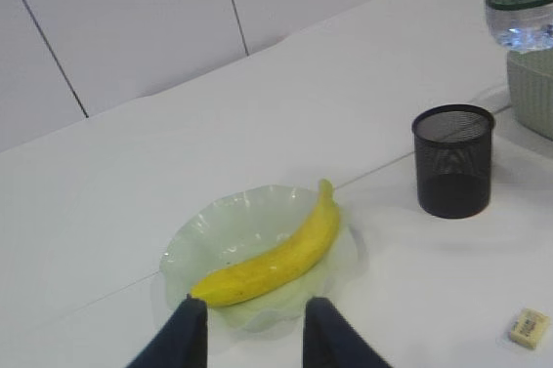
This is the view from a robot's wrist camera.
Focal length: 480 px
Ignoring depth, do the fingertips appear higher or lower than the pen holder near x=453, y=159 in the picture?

Lower.

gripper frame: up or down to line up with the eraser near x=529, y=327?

down

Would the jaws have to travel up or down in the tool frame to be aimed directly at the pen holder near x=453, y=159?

down

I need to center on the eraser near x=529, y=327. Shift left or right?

right

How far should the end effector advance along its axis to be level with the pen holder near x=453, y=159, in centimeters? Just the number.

38.9

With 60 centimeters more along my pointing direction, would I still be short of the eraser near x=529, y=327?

Nope.

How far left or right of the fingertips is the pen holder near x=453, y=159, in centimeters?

right by 21.2

